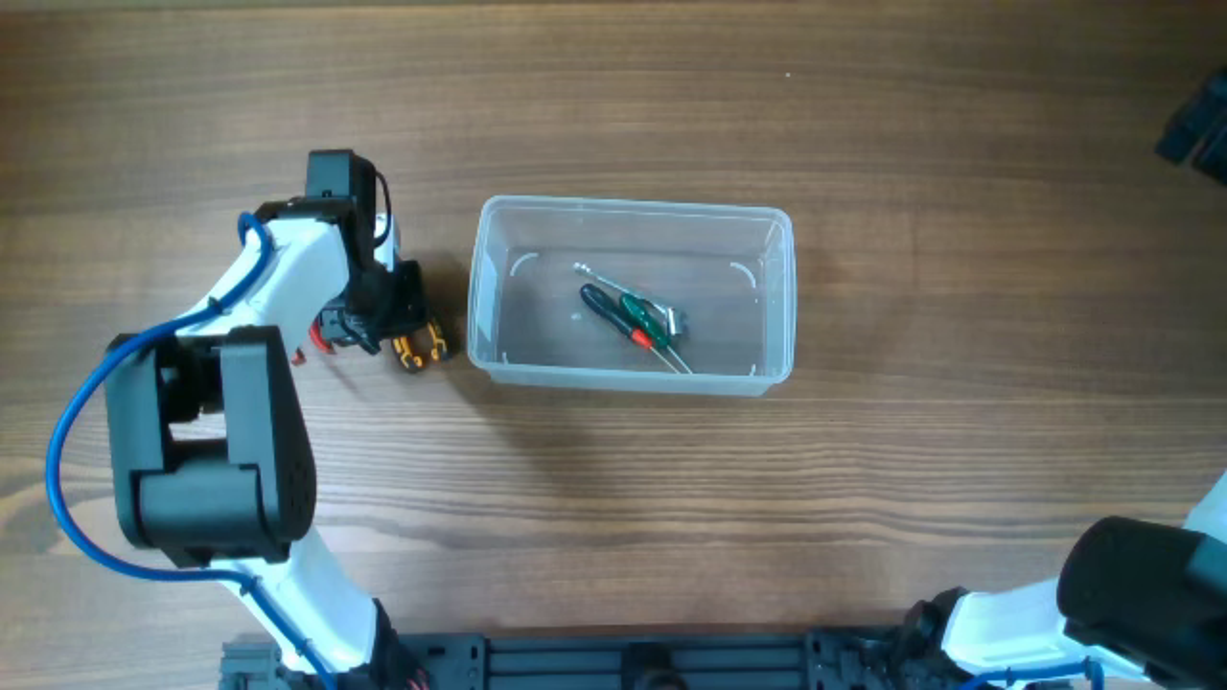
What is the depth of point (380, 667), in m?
0.696
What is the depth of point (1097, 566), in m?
0.474
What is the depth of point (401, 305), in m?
0.840
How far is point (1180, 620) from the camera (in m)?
0.423
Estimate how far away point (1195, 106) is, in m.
0.594
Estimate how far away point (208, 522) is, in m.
0.480
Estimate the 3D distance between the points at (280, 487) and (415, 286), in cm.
39.1
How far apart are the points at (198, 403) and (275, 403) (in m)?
0.073
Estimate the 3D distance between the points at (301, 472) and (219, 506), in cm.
4.9
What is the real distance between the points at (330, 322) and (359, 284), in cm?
10.8
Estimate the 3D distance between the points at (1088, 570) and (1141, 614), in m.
0.048
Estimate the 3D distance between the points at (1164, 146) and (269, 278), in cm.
61.5
